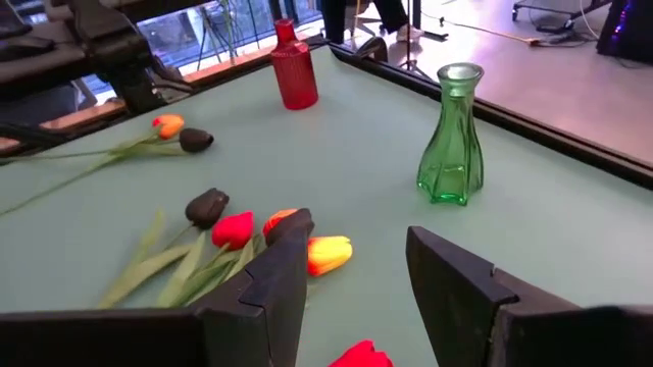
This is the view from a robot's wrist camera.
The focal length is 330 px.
Question: Compare the depth of the orange flower at (330, 249) and the black tulip at (205, 208); which is closer to the camera?
Answer: the orange flower

Question: 90 mm wide hole, the red flower at (232, 232) pass or not
(Y/N)
Answer: Y

Question: Could you check which is nearer to the camera, the red flower at (232, 232) or the red vase at (291, 54)?
Answer: the red flower

